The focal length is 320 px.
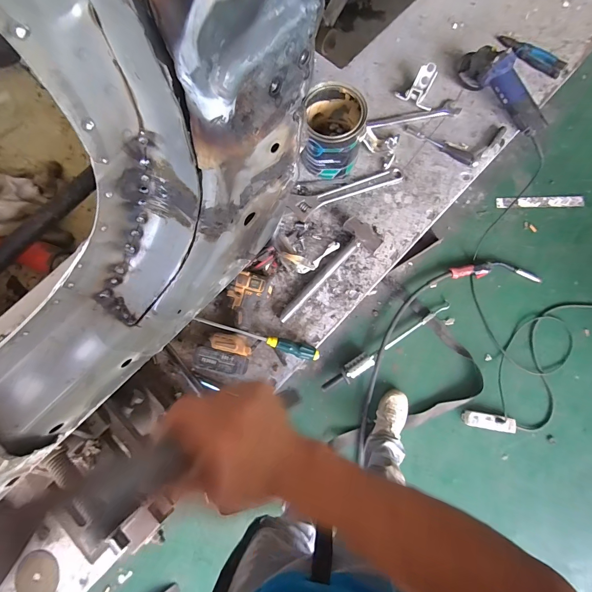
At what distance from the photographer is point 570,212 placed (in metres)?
1.399

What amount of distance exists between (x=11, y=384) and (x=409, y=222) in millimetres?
837

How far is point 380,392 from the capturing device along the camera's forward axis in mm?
1250

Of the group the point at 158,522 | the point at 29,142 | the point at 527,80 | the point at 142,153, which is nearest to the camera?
the point at 142,153

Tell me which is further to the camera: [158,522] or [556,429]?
[556,429]

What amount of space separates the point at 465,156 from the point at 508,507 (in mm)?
1180

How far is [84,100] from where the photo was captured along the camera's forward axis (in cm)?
21.6

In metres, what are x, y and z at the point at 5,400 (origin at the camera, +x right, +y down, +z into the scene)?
(-0.313, 0.113, 0.348)

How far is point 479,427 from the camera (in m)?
1.188

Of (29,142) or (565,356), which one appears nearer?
(29,142)

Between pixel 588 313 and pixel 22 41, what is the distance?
1.721m

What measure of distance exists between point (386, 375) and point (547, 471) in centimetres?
63.9

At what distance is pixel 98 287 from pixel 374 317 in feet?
3.692

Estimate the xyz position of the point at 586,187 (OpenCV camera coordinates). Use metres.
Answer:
(1.287, -0.479, 1.429)

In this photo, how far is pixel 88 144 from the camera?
0.238 metres

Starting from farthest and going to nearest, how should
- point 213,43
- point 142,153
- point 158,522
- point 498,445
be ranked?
1. point 498,445
2. point 158,522
3. point 142,153
4. point 213,43

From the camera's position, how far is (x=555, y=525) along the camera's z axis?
43.12 inches

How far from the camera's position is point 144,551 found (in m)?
1.220

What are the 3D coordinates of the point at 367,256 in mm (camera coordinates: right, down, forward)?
(186, -103, 834)

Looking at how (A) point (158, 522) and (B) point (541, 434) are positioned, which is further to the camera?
(B) point (541, 434)

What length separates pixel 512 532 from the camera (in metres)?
1.098

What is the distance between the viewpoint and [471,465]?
1.177 m

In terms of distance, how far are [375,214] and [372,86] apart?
40.9 centimetres
